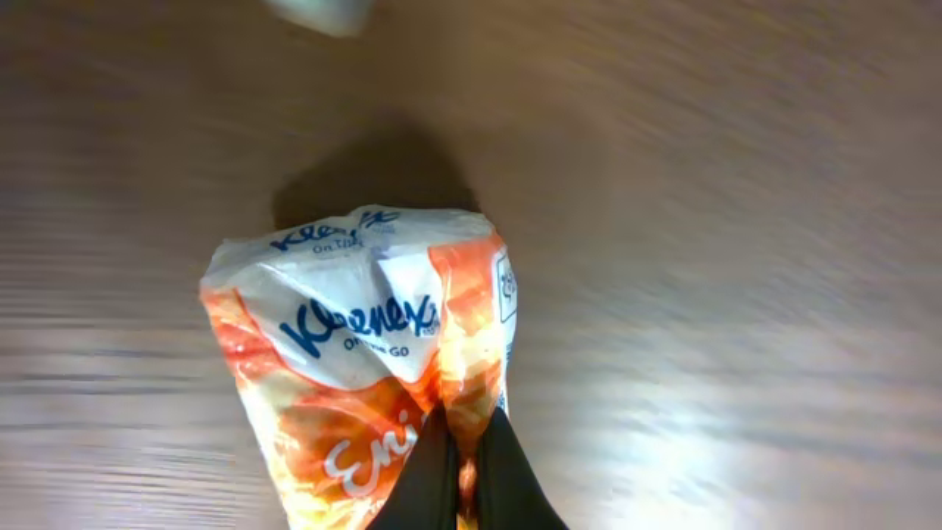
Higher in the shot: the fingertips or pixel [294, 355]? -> Pixel [294, 355] is higher in the shot.
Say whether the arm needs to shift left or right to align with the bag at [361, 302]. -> I'm going with left.
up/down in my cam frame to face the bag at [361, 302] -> In the picture, up.
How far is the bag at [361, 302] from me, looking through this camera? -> 0.08m from the camera.
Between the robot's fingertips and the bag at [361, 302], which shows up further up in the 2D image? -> The bag at [361, 302] is further up in the 2D image.
